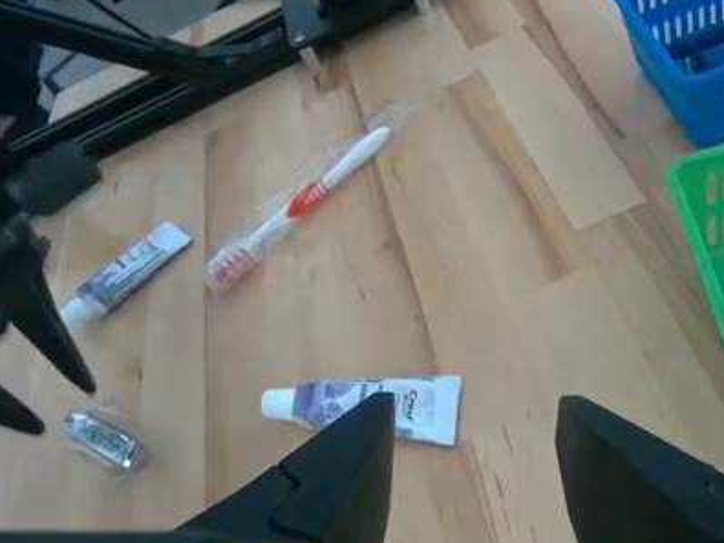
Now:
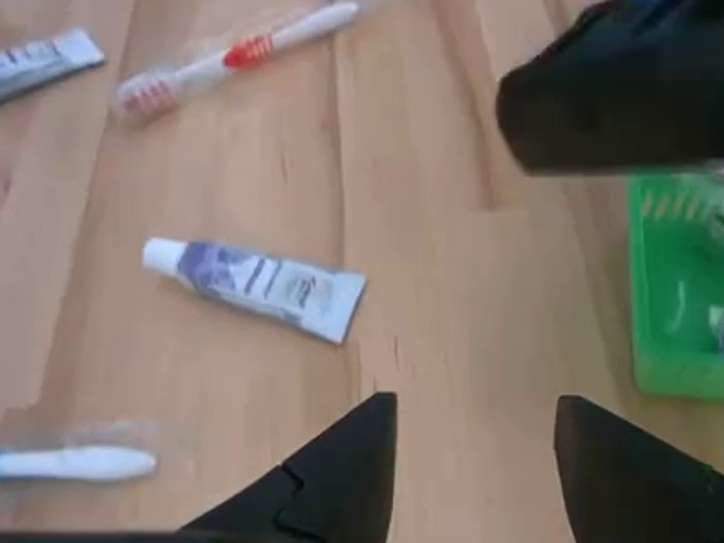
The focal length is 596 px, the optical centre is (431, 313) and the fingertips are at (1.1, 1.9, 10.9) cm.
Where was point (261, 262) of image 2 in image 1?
[363, 388]
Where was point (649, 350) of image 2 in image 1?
out of view
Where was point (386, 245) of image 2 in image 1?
[472, 341]
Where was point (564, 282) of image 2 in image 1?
[651, 329]
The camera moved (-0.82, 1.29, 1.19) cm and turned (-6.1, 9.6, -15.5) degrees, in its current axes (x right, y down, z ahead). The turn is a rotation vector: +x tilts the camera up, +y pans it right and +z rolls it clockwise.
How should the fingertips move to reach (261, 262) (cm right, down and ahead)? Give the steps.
Same point in image 1: (363, 388)
Lens distortion: small
With the camera's turn undone = (363, 388) rotated by (6.1, -9.6, 15.5) degrees = (251, 291)
Disparity in y = 291 - 262 = 29 px
Pixels from centre = 291 - 313 = -22 px
Depth = (focal length * move down - pixels from centre * move ahead) / disparity = (596 * 1.29 - (-22) * 1.19) / 29 = (768.84 - (-26.18)) / 29 = 795.02 / 29 = 27.4 cm
Right of the camera = (x - centre x) * depth / focal length = (261 - 431) * 27.4 / 596 = -7.8 cm
Down from the camera = (y - centre y) * depth / focal length = (262 - 313) * 27.4 / 596 = -2.3 cm
Offset = (right, down, depth) - fingertips = (-7.8, -2.3, 27.4) - (1.1, 1.9, 10.9) = (-8.9, -4.2, 16.5) cm
Would the fingertips close on that exact spot? no
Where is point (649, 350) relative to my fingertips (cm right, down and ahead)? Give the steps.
Same point in image 1: out of view, so can't triangulate
Depth: about 19.7 cm
Right of the camera = (x - centre x) * depth / focal length = (649 - 431) * 19.7 / 596 = 7.2 cm
Down from the camera = (y - centre y) * depth / focal length = (350 - 313) * 19.7 / 596 = 1.2 cm
Offset = (right, down, depth) - fingertips = (7.2, 1.2, 19.7) - (1.1, 1.9, 10.9) = (6.1, -0.7, 8.8) cm
Would the fingertips close on that exact spot? no
